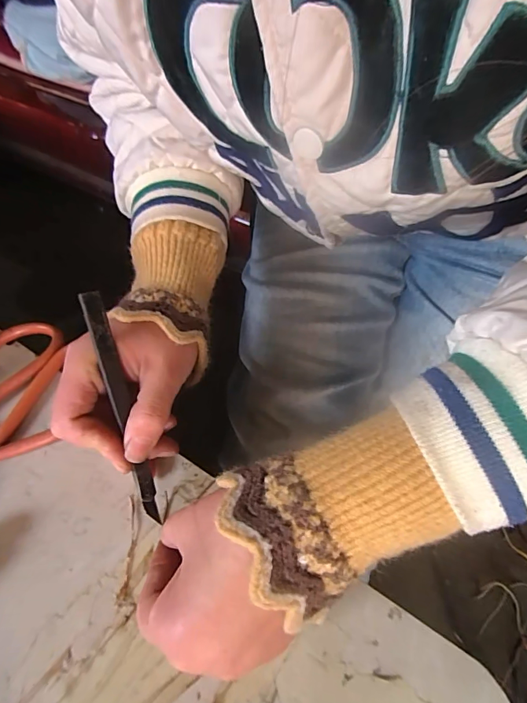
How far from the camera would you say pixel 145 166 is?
307 mm

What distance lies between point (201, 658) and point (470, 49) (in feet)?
0.78

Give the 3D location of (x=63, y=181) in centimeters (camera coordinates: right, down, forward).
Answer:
(-49.8, -41.7, 100.7)

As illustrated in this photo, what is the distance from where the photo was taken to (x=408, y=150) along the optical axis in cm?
16.8

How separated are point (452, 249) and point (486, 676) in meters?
0.32

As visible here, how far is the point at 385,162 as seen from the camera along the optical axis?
7.06 inches

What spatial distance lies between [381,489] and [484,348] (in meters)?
0.07

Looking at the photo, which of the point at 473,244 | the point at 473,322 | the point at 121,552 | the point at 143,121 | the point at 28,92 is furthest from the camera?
the point at 28,92

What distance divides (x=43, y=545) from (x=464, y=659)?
25.4 centimetres

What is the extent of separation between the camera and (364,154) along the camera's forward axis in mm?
183

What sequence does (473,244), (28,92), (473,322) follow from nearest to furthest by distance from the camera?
1. (473,322)
2. (473,244)
3. (28,92)

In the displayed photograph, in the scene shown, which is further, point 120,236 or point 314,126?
point 120,236

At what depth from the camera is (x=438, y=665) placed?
0.692 feet

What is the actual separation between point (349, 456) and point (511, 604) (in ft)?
2.11

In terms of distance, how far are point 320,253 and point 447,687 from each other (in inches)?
13.34

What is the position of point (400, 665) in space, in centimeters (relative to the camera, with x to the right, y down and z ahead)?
(7.5, 17.1, 21.0)

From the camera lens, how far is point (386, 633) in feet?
0.71

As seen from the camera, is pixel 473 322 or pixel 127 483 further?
pixel 127 483

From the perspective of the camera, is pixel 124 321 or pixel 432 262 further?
pixel 432 262

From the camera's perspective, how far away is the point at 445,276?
38.9 centimetres

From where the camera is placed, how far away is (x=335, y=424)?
360mm

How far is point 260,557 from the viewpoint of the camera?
14.3cm

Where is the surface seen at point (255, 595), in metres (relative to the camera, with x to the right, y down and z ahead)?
(-0.003, 0.090, 0.142)
